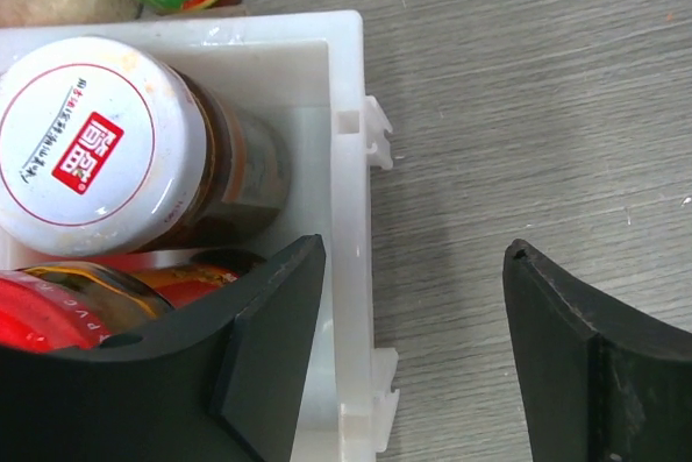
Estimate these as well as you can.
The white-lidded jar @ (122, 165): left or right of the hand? Left
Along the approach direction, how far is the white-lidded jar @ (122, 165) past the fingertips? 8 millimetres
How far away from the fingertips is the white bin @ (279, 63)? 79 millimetres
